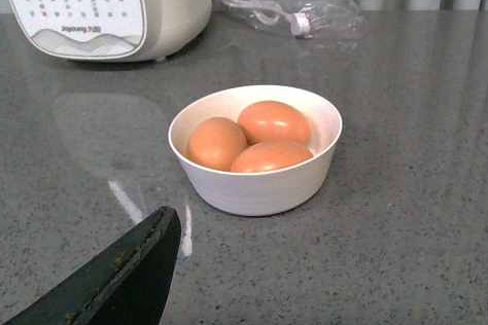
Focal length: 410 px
Question: In the left-right direction, how far is the bowl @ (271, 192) from the fingers? Use a full sentence.
Answer: The left/right gap between the gripper fingers and the bowl measures 2.9 centimeters to the left.

Question: How much does the wrist need to advance for the fingertips to be even with the bowl? Use a full sentence.
Answer: In the pointing direction, the distance still to close between the jaws and the bowl is 12.2 centimeters.

